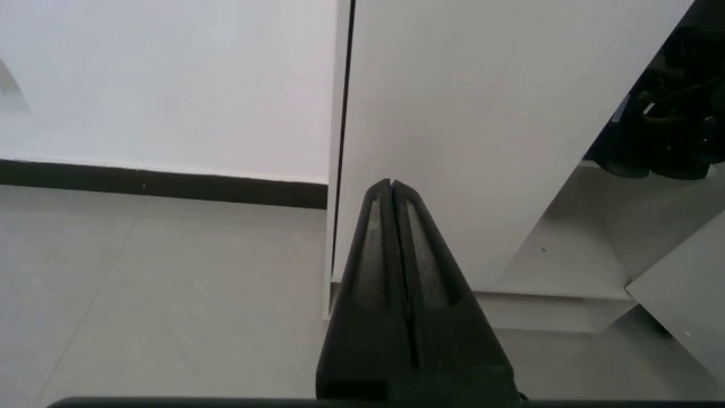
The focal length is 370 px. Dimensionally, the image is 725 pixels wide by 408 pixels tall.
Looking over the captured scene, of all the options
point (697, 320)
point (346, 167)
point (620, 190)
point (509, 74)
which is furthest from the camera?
point (620, 190)

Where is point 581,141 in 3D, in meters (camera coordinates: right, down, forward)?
(0.177, -0.055, 0.292)

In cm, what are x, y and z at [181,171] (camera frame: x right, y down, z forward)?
(-29.7, -6.2, 60.5)

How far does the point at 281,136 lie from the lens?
56.1 centimetres

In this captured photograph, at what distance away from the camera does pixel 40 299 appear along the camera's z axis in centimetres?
51.3

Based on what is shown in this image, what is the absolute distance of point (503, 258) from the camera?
0.419 metres

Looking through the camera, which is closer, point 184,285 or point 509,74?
point 509,74

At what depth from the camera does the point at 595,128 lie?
284 millimetres

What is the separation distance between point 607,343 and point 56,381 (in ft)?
2.564

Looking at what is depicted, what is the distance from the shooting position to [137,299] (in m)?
0.526

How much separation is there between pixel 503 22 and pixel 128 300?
0.573 m

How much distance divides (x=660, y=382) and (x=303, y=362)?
535 mm

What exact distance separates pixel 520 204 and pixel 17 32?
2.095 feet

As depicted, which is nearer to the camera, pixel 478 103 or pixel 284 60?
pixel 478 103

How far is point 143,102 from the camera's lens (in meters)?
0.525

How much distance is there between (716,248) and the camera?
1.261 feet

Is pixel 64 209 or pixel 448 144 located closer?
pixel 448 144

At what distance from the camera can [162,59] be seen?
0.483 metres

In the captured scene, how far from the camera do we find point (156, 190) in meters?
0.624

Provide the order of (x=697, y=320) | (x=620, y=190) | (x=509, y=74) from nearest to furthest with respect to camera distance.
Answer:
(x=509, y=74)
(x=697, y=320)
(x=620, y=190)

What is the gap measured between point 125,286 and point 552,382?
2.103 feet

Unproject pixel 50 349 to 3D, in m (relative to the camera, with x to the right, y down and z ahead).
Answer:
(-0.406, 0.184, 0.474)

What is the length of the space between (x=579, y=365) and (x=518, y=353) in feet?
0.311
